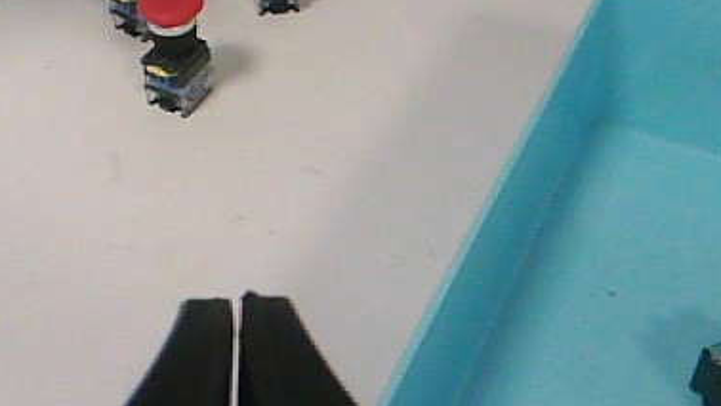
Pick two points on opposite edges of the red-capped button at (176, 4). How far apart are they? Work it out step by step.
Actual size ≈ 3.8 cm
Opposite edges: (138, 4), (203, 4)
Apparent size = 203 - 138 = 65 px
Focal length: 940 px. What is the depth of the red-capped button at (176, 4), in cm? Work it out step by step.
Distance = focal length · actual size / apparent size = 940 · 3.8 / 65 = 55.0 cm
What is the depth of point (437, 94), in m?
0.593
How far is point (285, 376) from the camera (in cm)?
9.2
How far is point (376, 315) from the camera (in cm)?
47.3
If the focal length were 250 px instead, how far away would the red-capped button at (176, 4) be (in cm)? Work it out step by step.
Distance = focal length · actual size / apparent size = 250 · 3.8 / 65 = 14.6 cm
